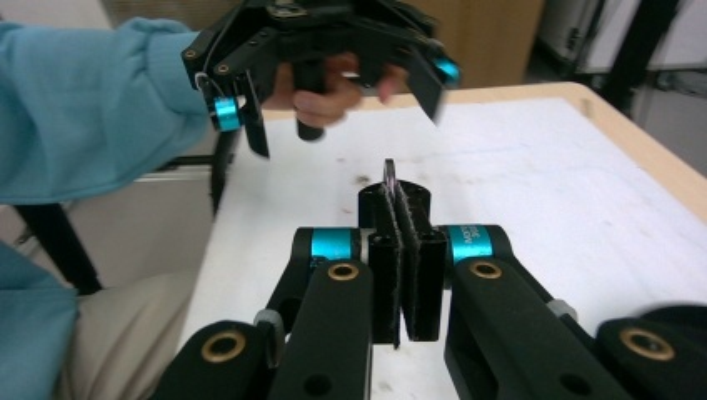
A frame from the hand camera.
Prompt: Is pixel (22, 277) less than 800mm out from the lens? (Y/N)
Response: Y

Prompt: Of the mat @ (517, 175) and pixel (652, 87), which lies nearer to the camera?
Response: mat @ (517, 175)

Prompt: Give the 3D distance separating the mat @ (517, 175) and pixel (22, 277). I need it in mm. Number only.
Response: 610

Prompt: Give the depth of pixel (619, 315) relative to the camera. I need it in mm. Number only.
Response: 291

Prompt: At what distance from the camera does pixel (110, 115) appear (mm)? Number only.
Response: 301

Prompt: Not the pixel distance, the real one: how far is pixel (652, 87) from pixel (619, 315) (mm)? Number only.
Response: 2373

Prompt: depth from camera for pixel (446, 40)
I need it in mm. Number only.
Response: 1927

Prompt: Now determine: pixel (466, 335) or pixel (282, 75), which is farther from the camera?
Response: pixel (282, 75)

